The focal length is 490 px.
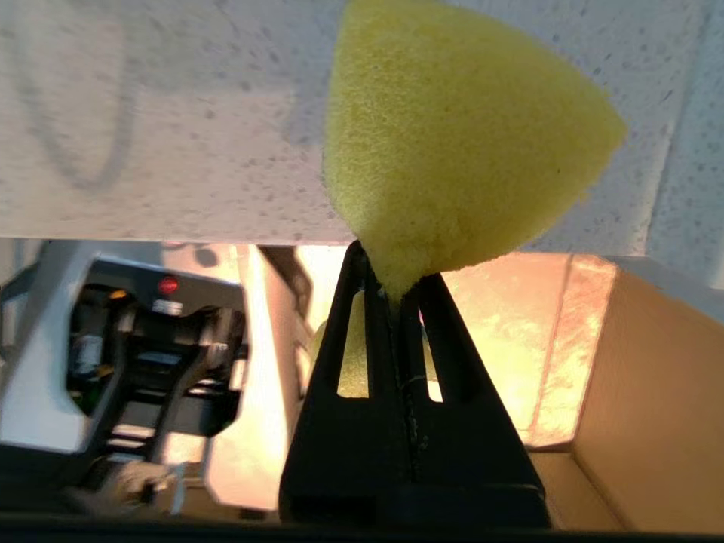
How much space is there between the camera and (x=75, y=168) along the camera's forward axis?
0.21 m

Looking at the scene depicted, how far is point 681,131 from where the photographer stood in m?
0.22

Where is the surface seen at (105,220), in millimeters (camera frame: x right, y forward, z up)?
(-117, 217, 23)

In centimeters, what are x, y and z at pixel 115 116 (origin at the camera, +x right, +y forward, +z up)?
(-10.6, 20.4, 6.7)

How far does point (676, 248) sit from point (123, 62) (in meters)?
0.26

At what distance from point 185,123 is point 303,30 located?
0.06 m

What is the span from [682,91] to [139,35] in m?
0.23

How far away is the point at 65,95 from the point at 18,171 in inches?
1.56

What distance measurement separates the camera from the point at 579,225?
0.24m

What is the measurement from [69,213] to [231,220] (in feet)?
0.24

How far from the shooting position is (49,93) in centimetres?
19.7

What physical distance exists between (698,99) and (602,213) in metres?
0.06

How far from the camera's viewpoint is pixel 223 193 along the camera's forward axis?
0.697 feet

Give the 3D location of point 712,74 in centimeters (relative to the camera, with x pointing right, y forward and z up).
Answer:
(14.5, 20.6, 8.2)

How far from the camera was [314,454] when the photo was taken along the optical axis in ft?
0.25

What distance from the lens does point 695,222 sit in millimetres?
214

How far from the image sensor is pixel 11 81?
0.20 metres

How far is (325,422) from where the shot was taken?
81 mm
